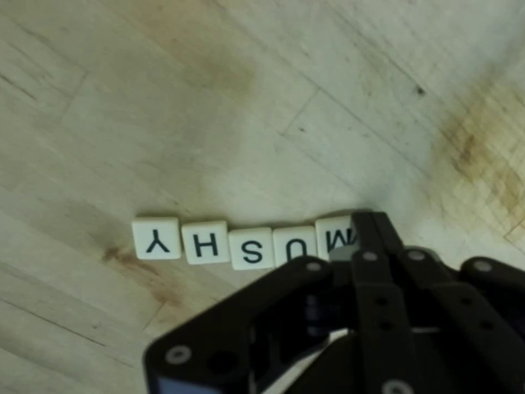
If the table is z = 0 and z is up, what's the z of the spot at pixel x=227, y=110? 0mm.
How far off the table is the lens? 153mm.
